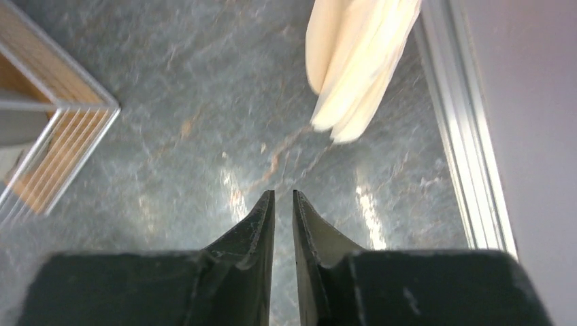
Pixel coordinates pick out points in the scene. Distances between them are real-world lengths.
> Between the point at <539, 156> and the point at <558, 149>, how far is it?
About 1.5 centimetres
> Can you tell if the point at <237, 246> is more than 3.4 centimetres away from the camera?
Yes
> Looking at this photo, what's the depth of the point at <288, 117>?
About 32.4 centimetres
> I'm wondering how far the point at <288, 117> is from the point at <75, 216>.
About 32.6 centimetres
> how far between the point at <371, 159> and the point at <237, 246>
About 25.7 centimetres
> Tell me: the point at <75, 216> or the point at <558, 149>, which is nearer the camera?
The point at <558, 149>
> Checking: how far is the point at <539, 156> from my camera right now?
About 28.1 centimetres
